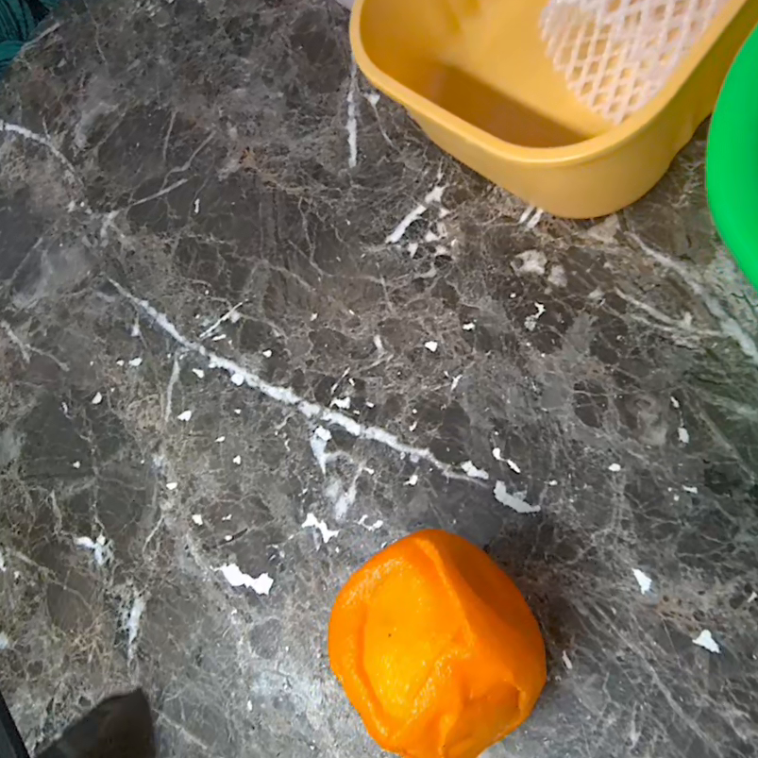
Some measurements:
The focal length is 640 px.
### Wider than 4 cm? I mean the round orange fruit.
Yes.

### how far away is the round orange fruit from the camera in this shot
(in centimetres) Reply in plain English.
It's about 20 cm away.

